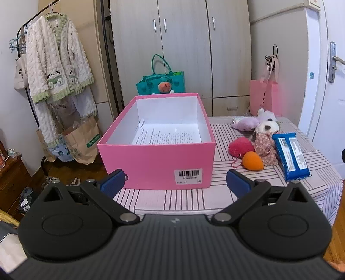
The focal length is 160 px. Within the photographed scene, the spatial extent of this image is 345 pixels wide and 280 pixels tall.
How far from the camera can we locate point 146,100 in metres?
0.513

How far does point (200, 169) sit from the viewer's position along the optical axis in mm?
274

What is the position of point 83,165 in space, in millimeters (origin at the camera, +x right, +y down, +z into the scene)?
(-894, 325, 1388)

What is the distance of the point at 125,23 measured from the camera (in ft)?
3.053

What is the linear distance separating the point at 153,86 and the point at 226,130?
63.6 cm

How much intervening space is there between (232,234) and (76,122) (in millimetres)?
1407

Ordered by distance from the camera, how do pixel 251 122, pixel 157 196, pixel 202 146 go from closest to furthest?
1. pixel 202 146
2. pixel 157 196
3. pixel 251 122

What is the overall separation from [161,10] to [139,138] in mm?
981

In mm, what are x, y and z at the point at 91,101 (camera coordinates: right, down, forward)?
(-721, -269, 1259)

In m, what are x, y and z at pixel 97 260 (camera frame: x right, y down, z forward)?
(-0.024, 0.040, 0.034)

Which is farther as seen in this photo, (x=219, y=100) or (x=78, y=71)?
(x=219, y=100)

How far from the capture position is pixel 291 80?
2.179ft

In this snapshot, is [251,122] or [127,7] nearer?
[251,122]

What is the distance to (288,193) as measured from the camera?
2.61 inches

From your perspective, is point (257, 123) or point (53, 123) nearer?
point (257, 123)

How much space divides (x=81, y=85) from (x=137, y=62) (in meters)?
0.475

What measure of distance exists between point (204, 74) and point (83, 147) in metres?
1.098

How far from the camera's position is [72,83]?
96.3cm

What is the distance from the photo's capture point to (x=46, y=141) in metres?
0.853

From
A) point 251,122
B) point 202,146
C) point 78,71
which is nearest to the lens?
point 202,146

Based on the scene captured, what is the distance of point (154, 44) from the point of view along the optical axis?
1025 mm

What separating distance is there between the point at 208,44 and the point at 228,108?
55.4 centimetres

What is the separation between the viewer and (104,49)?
1123 mm
